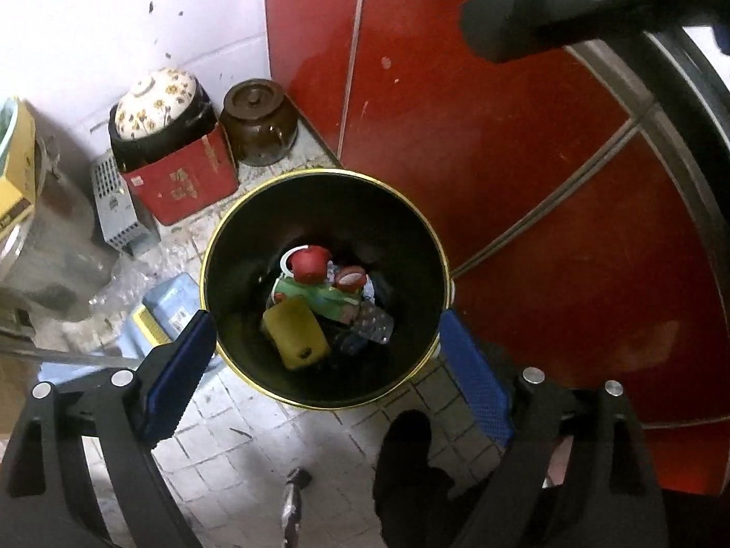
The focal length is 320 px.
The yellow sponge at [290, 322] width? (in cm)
6.4

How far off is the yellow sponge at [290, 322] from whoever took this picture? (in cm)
40.9

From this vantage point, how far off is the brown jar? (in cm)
74.9

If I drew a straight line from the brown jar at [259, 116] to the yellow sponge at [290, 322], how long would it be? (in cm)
54.0

